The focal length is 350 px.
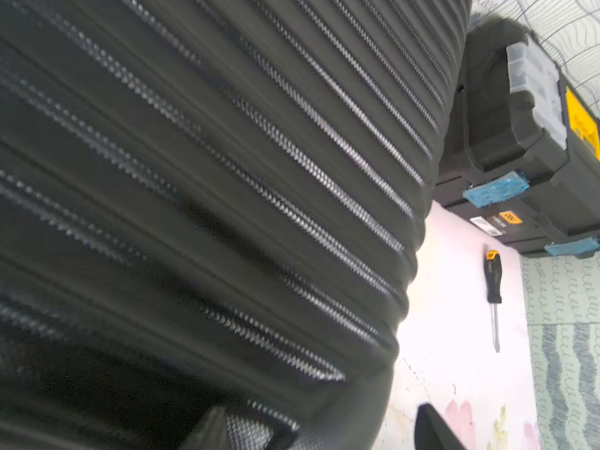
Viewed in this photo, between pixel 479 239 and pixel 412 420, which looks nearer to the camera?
pixel 412 420

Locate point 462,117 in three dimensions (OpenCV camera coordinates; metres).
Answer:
(0.211, -0.130, 0.439)

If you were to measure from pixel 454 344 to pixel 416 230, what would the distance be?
0.431 meters

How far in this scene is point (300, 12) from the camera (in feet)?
0.467

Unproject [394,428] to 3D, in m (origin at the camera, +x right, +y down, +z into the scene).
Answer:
(0.116, 0.230, 0.413)

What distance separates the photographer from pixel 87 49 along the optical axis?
10.6cm

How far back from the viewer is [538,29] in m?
0.486

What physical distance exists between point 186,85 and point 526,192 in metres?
0.482

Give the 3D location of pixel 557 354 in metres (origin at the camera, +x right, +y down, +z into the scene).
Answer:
(0.507, 0.237, 0.654)

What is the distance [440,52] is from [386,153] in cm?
7.1

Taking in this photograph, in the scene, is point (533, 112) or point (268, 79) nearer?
point (268, 79)

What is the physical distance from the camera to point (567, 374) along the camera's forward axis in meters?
0.632

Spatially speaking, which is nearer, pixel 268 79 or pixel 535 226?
pixel 268 79

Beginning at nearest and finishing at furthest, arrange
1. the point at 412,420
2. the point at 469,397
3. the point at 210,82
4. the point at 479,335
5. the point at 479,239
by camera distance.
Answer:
the point at 210,82
the point at 412,420
the point at 469,397
the point at 479,335
the point at 479,239

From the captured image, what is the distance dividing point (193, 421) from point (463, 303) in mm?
534

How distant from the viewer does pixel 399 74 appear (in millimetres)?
162

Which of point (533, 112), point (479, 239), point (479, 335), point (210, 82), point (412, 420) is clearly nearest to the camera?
point (210, 82)

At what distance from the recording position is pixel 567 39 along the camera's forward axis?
49.7 centimetres

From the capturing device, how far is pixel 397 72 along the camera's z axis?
161mm

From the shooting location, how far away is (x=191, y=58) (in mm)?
122

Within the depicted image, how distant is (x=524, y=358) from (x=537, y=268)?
0.201 metres

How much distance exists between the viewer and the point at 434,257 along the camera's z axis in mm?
527

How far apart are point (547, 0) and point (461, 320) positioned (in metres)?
0.436
